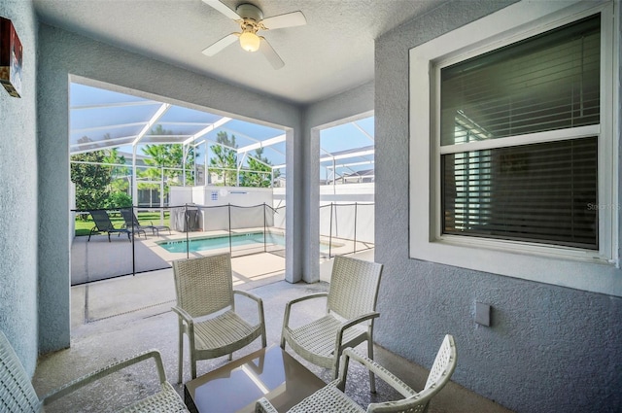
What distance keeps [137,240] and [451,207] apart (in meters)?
8.42

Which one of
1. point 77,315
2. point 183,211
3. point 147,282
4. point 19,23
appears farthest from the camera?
point 183,211

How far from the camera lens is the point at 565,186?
152 centimetres

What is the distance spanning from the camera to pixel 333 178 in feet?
34.7

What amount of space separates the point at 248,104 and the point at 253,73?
0.49 metres

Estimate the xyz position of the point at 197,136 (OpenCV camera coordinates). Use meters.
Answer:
(-4.18, -2.59, 9.46)

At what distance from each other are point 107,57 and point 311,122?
241cm

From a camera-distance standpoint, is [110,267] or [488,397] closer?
[488,397]

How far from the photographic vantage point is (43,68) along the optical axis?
2088 millimetres

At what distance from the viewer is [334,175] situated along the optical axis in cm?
1052

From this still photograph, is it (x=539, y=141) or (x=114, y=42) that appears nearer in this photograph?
(x=539, y=141)

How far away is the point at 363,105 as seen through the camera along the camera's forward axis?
3.18m

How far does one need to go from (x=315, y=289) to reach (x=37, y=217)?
301 centimetres

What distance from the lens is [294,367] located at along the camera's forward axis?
4.75 feet

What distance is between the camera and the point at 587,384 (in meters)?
1.39

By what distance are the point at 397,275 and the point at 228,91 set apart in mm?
2844

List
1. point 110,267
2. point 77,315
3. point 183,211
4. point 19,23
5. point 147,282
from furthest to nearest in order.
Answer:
point 183,211, point 110,267, point 147,282, point 77,315, point 19,23

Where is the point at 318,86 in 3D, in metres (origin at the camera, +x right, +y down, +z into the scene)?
(0.09, -1.54, 3.26)

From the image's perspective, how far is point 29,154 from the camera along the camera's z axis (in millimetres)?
1799

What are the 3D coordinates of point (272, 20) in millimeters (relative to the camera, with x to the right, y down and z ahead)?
(-270, -1304, 1799)

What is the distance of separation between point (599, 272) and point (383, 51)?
214 centimetres

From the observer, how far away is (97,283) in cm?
384

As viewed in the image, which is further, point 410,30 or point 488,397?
point 410,30
